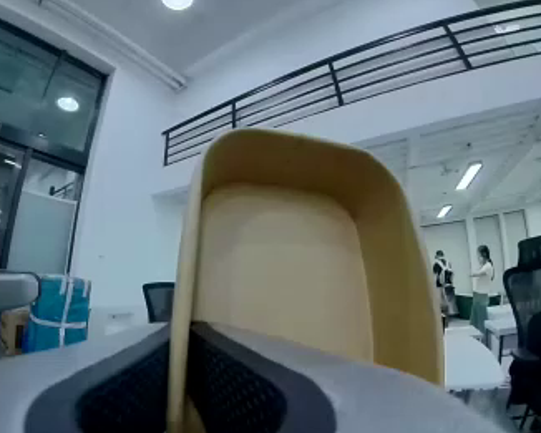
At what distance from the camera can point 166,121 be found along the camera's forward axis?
13.888 feet

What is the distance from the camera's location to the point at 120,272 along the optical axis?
3.18m

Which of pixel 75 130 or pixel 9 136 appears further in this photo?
pixel 75 130

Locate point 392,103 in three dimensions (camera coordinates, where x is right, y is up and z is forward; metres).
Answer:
(1.247, 1.064, 2.381)

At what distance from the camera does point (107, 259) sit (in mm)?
3016

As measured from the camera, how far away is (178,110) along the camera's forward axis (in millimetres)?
4230

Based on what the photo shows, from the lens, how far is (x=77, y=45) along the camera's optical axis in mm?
2619

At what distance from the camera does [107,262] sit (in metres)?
3.01

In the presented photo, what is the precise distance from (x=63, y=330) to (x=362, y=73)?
4.14 m

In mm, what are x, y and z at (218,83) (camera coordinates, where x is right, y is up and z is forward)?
(-783, 2258, 3879)

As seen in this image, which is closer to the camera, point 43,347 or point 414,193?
point 43,347

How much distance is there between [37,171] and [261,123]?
3216 mm

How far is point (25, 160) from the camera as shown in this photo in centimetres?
218.6

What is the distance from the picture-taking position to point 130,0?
280.0 cm

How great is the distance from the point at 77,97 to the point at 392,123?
437.2cm

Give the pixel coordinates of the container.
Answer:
[301, 264]

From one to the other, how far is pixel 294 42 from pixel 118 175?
3.34 metres
